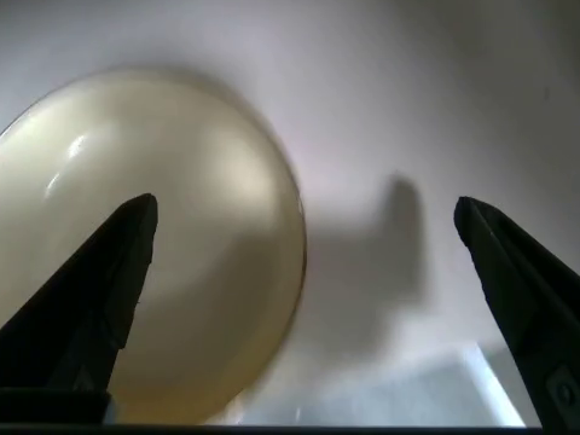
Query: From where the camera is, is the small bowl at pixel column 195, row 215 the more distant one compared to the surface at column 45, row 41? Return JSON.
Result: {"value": false}
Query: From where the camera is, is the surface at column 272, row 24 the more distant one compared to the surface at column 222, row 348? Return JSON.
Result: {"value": true}
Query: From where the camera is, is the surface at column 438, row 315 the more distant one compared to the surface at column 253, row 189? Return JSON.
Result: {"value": false}
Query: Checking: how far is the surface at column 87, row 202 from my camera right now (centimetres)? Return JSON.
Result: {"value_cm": 18.9}
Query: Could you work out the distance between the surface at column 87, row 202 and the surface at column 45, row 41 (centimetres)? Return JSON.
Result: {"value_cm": 11.8}
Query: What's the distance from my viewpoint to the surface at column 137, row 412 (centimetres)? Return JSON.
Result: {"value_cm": 16.7}
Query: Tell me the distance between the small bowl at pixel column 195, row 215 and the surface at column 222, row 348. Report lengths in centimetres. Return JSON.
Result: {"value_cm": 6.1}
